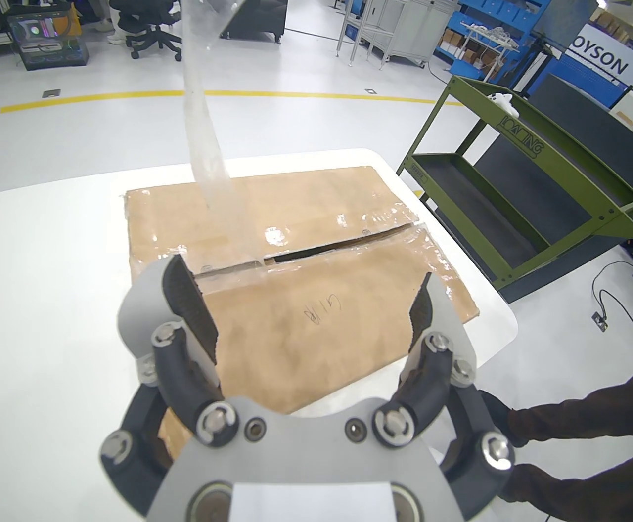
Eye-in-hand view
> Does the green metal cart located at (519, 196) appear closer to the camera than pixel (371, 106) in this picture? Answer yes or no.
Yes.
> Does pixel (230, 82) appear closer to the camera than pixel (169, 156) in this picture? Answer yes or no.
No.
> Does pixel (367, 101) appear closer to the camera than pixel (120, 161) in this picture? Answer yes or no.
No.
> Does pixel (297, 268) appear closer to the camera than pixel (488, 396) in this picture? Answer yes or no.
Yes.
